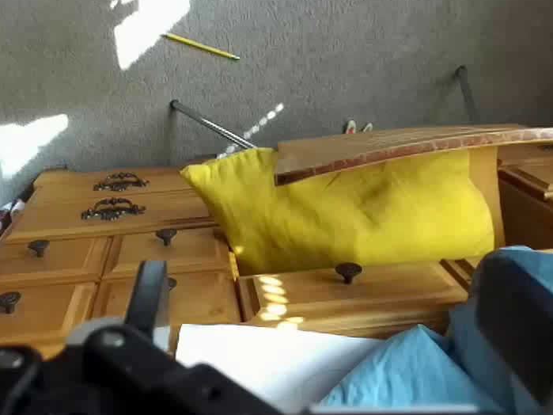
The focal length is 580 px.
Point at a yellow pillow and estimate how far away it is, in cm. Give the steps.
Location: (395, 212)
Edge pixels: (213, 214), (480, 193)
Apparent size = sqrt((480 - 213)^2 + (214 - 193)^2) = 268 px
Actual size ≈ 37.0 cm
Depth = focal length * actual size / apparent size = 580 * 37.0 / 268 = 80.1 cm
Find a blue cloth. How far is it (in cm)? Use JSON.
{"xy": [426, 368], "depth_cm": 53.3}
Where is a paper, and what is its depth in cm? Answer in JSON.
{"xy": [282, 363], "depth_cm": 59.5}
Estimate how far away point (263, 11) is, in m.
1.236
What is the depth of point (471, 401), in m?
0.505
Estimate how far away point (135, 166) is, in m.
1.331
